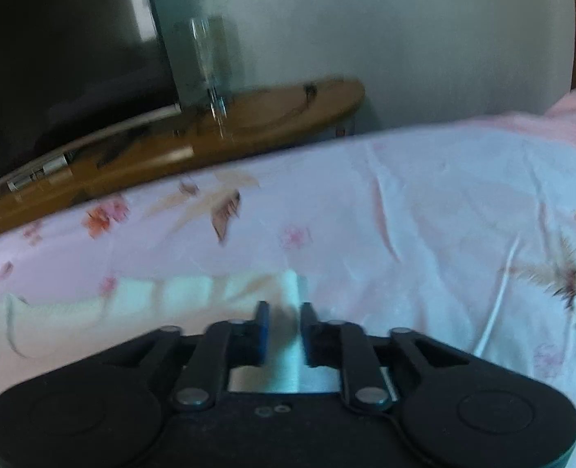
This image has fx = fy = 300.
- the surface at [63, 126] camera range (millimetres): 616
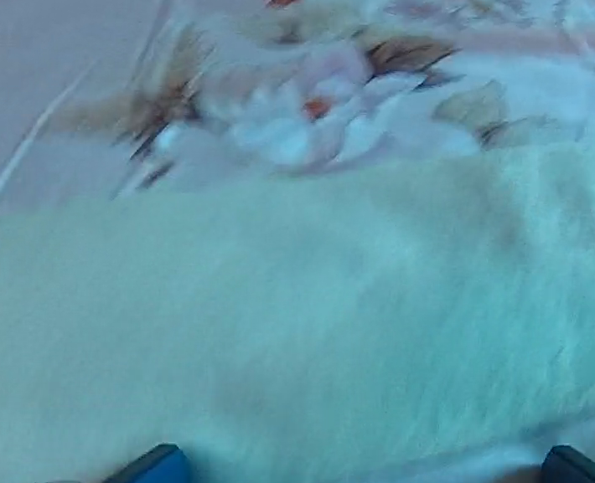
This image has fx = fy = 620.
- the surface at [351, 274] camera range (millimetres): 177
